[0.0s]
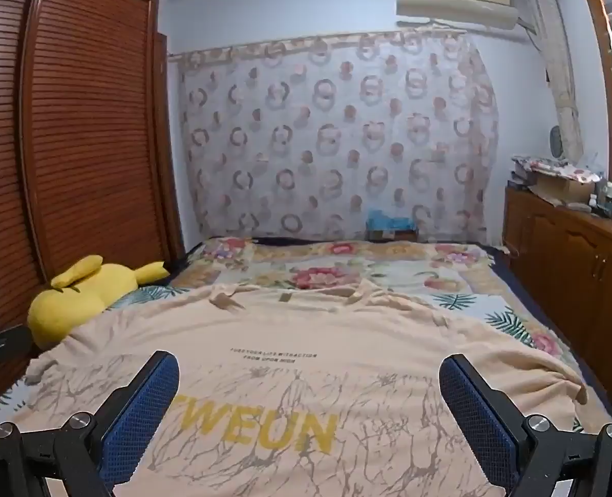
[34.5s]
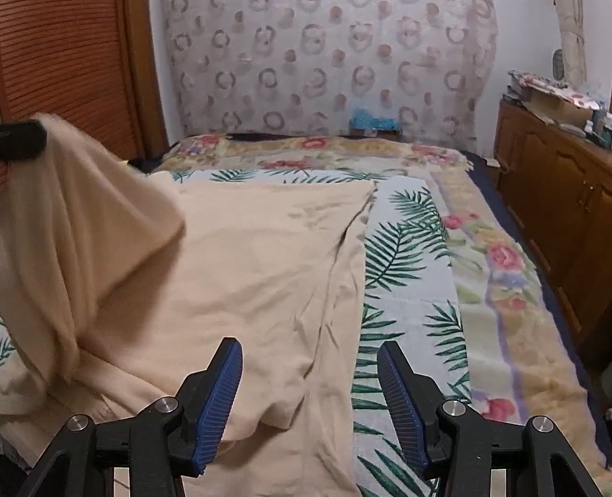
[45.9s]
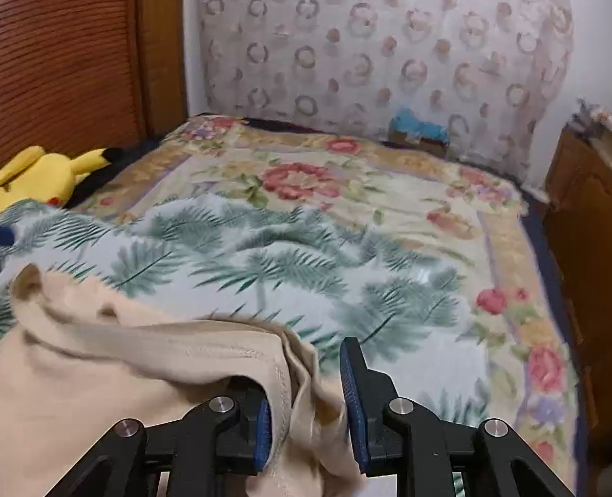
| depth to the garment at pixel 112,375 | 0.12 meters. |
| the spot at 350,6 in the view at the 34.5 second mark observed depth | 1.59 meters. |
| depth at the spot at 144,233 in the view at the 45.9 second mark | 0.63 meters. |
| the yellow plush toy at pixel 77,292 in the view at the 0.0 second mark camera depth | 0.71 meters. |
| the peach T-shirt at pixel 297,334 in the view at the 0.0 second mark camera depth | 0.40 meters. |
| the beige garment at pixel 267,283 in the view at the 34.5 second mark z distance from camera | 0.27 meters. |
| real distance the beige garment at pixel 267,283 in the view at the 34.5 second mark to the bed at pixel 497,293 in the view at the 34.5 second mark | 0.57 meters. |
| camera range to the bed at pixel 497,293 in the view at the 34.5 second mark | 0.60 meters. |
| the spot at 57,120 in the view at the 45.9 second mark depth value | 0.75 meters. |
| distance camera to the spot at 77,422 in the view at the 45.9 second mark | 0.10 meters. |
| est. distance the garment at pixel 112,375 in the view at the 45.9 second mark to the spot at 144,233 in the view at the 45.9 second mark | 0.58 meters. |
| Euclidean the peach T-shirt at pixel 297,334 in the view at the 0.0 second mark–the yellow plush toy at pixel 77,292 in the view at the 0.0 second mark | 0.71 meters. |
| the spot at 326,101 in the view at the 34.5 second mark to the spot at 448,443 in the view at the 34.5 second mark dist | 2.21 meters. |
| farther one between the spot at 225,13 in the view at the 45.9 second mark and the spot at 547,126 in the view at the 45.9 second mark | The spot at 225,13 in the view at the 45.9 second mark. |
